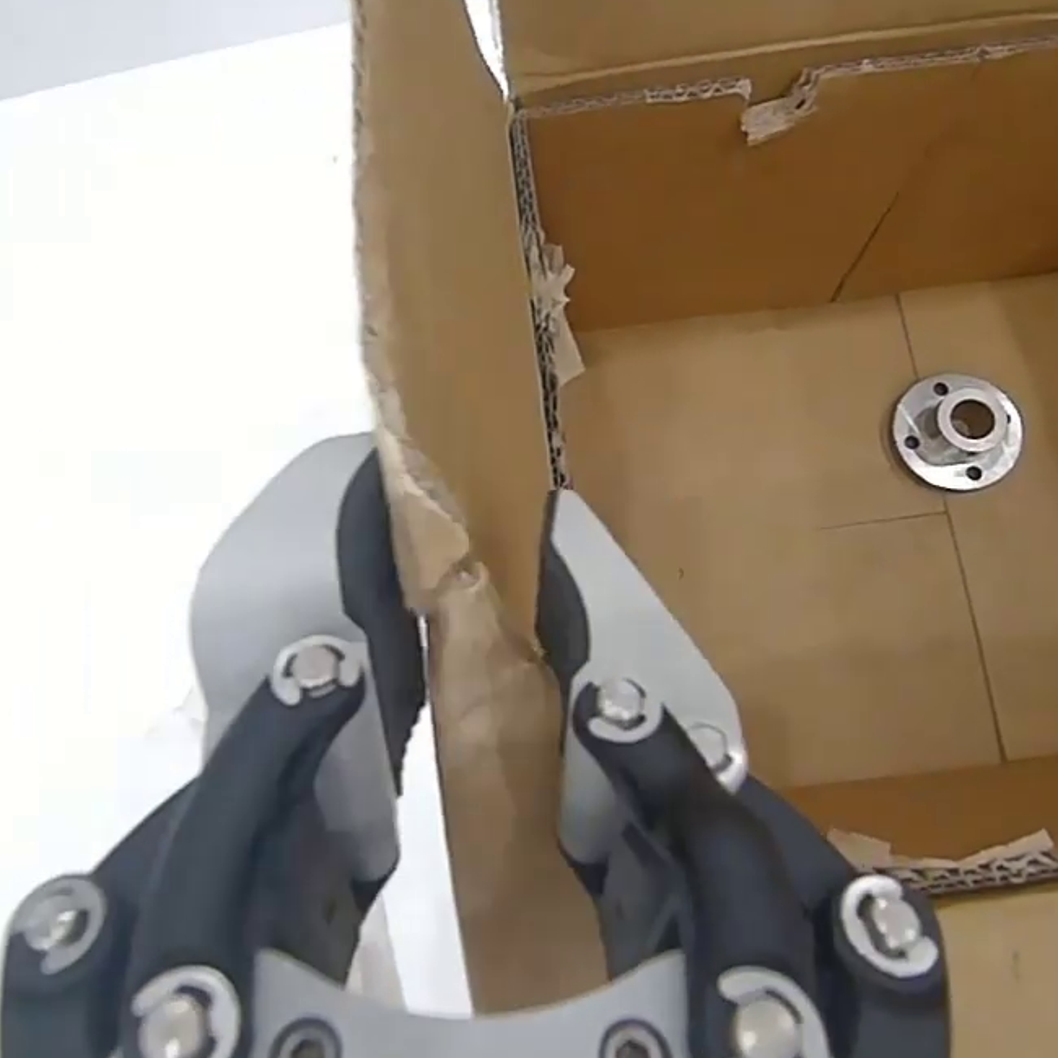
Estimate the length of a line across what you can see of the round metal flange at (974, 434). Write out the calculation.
Physical size ≈ 5.8 cm
Opposite edges: (889, 434), (1024, 434)
Size in pixels = 1024 - 889 = 135 px
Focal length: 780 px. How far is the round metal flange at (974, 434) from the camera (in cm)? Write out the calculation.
Depth = focal length * physical size / size in pixels = 780 * 5.8 / 135 = 33.5 cm
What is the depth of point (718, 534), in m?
0.345
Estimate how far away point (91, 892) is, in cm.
7.2
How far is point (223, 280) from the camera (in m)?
0.405
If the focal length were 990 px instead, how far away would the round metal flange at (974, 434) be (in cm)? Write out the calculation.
Depth = focal length * physical size / size in pixels = 990 * 5.8 / 135 = 42.5 cm
